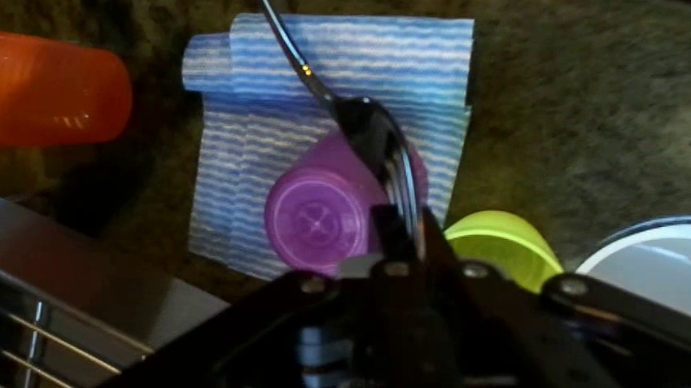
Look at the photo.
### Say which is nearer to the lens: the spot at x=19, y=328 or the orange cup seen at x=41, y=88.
the orange cup seen at x=41, y=88

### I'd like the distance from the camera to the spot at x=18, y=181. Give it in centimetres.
44 centimetres

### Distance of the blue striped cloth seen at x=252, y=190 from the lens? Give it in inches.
15 inches

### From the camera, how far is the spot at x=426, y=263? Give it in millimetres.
141 millimetres

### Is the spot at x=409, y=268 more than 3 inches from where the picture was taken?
yep

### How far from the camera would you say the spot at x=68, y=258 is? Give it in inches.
13 inches

